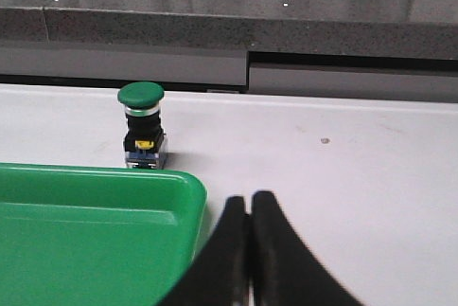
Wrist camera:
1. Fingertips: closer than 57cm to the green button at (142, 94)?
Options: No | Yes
Yes
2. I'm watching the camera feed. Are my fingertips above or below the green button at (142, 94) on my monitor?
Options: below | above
below
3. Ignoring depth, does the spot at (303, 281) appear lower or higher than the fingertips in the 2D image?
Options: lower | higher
lower
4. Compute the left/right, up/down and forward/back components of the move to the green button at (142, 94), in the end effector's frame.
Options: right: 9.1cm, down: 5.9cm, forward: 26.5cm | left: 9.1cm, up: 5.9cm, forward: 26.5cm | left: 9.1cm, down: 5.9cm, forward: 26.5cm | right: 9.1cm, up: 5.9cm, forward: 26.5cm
left: 9.1cm, down: 5.9cm, forward: 26.5cm
